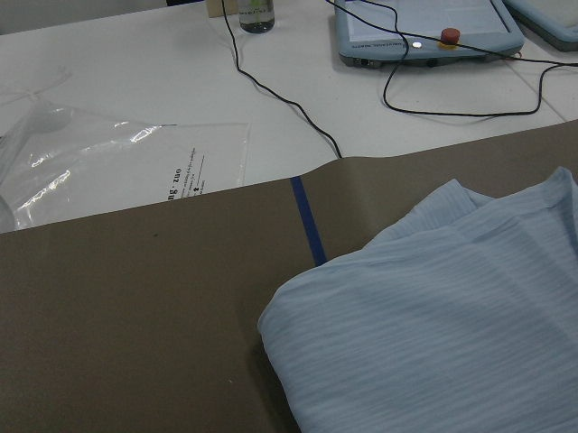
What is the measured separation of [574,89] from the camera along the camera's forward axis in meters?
0.63

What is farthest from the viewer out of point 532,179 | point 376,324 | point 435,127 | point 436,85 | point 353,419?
point 436,85

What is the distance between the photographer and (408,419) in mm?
265

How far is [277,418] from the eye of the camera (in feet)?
0.90

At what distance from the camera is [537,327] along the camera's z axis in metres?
0.29

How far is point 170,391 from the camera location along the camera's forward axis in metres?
0.28

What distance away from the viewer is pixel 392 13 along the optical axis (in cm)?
75.1

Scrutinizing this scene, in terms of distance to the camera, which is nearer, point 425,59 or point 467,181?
point 467,181

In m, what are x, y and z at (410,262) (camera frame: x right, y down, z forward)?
(0.093, 0.034, 0.323)

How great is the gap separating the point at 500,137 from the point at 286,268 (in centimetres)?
25.8

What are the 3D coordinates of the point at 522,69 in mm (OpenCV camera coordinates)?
(374, -241, 672)

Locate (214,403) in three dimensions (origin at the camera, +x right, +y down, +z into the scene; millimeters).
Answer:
(-50, 123, 279)

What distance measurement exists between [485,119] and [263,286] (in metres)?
0.45

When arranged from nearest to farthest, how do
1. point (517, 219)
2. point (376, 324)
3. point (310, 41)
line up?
point (376, 324)
point (517, 219)
point (310, 41)

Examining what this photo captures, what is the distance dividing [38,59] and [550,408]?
944 millimetres

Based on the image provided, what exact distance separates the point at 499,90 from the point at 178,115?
0.50 m

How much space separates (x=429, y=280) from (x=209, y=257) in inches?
6.99

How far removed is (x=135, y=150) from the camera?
0.60 meters

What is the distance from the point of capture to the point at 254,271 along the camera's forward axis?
13.42 inches

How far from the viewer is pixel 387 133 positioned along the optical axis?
59.7cm

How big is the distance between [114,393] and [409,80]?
0.60 meters

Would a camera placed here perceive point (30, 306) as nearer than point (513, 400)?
No

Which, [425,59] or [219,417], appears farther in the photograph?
[425,59]
